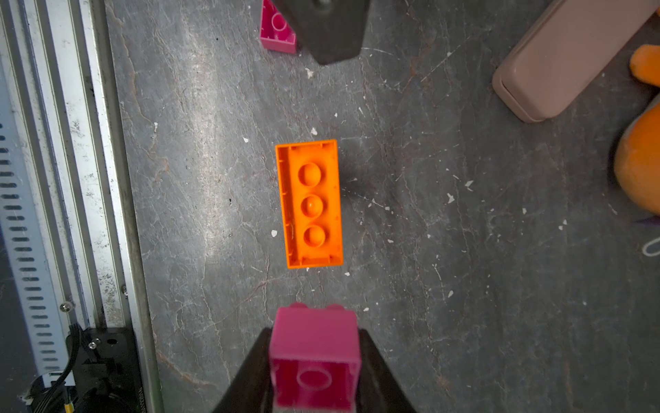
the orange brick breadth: 1.2 inches
